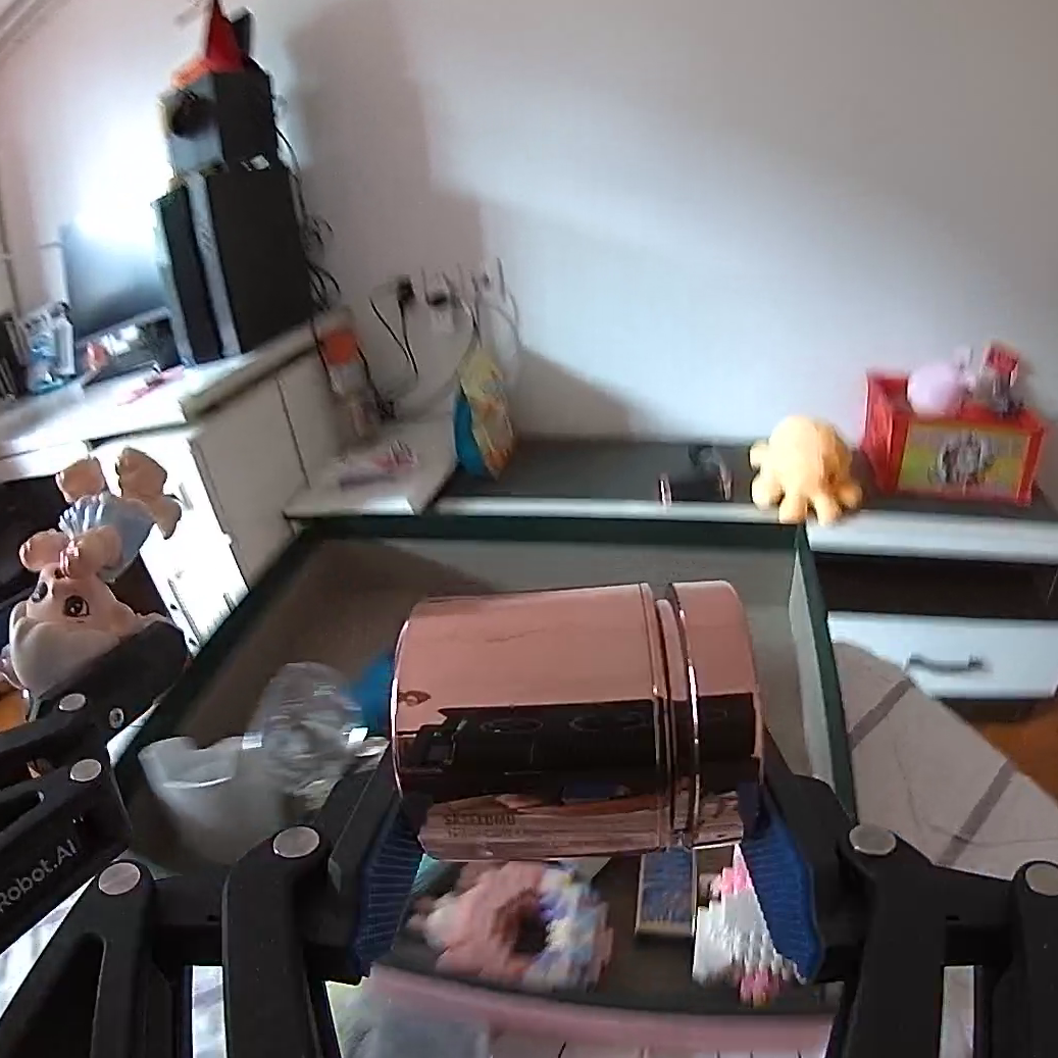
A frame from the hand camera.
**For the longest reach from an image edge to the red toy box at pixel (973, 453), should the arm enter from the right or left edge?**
Left

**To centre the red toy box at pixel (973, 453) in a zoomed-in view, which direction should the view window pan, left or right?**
Right

